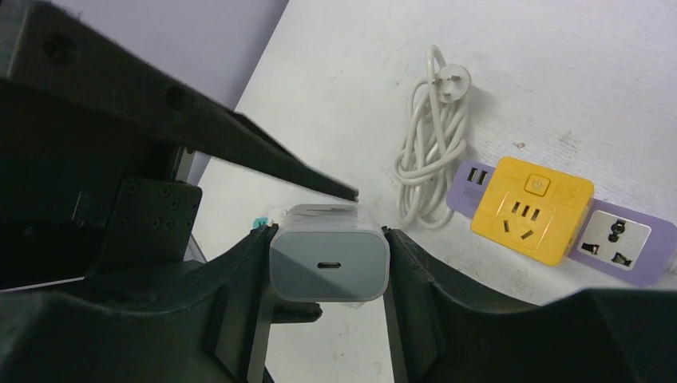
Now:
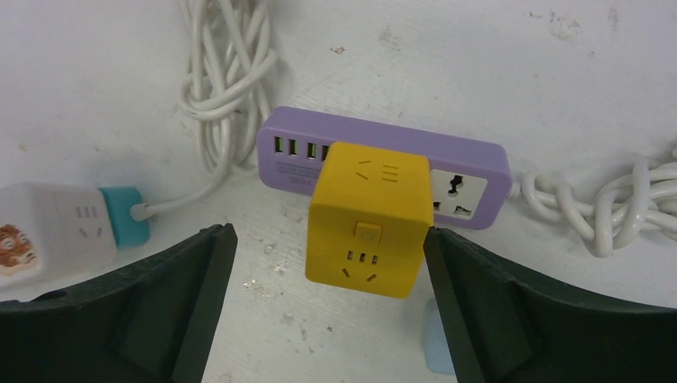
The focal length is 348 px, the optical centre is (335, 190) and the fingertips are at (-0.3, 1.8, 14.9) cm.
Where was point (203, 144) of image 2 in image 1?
[402, 200]
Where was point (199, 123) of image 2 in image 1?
[401, 185]
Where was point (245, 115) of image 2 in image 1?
[435, 183]
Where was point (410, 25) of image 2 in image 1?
[593, 132]
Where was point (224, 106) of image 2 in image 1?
[421, 177]
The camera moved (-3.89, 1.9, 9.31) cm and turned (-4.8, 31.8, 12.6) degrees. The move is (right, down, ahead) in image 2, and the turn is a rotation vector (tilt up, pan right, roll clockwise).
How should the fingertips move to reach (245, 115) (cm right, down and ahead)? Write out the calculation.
In image 1: (435, 183)
Lens distortion: small
With the camera's turn undone = (435, 183) rotated by (4.8, -31.8, -12.6) degrees = (231, 153)
Parallax in y = 153 − 115 = 38 px
Pixels from centre = 153 − 190 = -37 px
Depth = (focal length × move down − pixels from centre × move ahead) ÷ parallax = (348 × 1.9 − (-37) × 9.31) ÷ 38 = (661.2 − (-344.47)) ÷ 38 = 1005.67 ÷ 38 = 26.5 cm
Right of the camera = (x − centre x) × depth ÷ focal length = (245 − 335) × 26.5 ÷ 348 = -6.9 cm
Down from the camera = (y − centre y) × depth ÷ focal length = (115 − 190) × 26.5 ÷ 348 = -5.7 cm
Offset = (right, down, depth) − fingertips = (-6.9, -5.7, 26.5) − (-0.3, 1.8, 14.9) = (-6.6, -7.5, 11.6) cm
Between the fingers? no
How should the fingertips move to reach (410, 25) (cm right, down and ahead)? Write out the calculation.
In image 1: (593, 132)
Lens distortion: small
With the camera's turn undone = (593, 132) rotated by (4.8, -31.8, -12.6) degrees = (350, 88)
Parallax in y = 88 − 25 = 63 px
Pixels from centre = 88 − 190 = -102 px
Depth = (focal length × move down − pixels from centre × move ahead) ÷ parallax = (348 × 1.9 − (-102) × 9.31) ÷ 63 = (661.2 − (-949.62)) ÷ 63 = 1610.82 ÷ 63 = 25.6 cm
Right of the camera ≈ 5.6 cm
Down from the camera ≈ -12.3 cm
Offset = (right, down, depth) − fingertips = (5.6, -12.3, 25.6) − (-0.3, 1.8, 14.9) = (5.9, -14.1, 10.7) cm
Between the fingers? no
